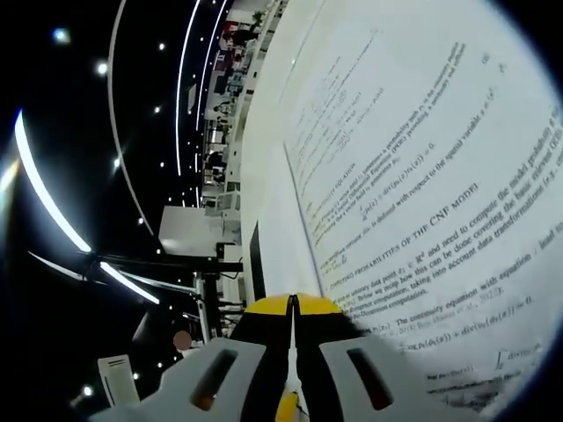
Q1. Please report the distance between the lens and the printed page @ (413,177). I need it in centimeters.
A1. 5.5

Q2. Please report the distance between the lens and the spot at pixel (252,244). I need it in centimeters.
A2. 39.7

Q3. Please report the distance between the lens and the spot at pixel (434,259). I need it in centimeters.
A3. 4.5

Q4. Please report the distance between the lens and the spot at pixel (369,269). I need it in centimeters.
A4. 7.3

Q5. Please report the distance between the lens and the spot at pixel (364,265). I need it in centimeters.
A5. 7.6

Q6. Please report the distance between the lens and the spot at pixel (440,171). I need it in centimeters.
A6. 4.4

